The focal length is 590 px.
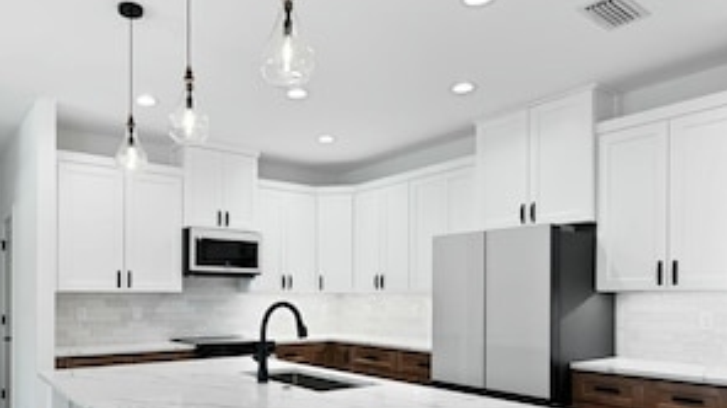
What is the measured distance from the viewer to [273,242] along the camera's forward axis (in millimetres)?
5623

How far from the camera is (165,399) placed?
2.02 m

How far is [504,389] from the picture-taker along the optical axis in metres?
3.77

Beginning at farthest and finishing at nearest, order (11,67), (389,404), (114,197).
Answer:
(114,197)
(11,67)
(389,404)

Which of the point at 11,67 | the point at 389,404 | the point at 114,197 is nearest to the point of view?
the point at 389,404

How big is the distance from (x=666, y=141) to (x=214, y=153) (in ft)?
10.9

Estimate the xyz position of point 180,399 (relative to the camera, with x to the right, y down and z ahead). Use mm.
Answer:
(-676, 715, 2027)

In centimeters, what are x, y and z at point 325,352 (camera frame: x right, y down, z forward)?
(-39, 143, 550)

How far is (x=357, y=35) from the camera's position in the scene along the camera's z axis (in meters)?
3.28

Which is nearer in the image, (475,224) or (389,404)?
(389,404)

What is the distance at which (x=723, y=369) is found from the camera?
135 inches

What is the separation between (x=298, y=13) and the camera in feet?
9.84

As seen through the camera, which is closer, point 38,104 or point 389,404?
point 389,404

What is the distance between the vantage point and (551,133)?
4247mm

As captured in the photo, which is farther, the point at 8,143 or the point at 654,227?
the point at 8,143

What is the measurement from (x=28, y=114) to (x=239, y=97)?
1602mm

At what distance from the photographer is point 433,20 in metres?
3.15

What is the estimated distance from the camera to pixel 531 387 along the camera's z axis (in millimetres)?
3621

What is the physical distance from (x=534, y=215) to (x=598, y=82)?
2.91ft

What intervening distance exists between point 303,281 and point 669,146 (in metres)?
3.29

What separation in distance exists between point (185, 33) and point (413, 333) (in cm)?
349

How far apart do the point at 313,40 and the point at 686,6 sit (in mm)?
1739

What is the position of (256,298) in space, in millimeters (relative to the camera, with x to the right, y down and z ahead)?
(-1069, 939, 5645)
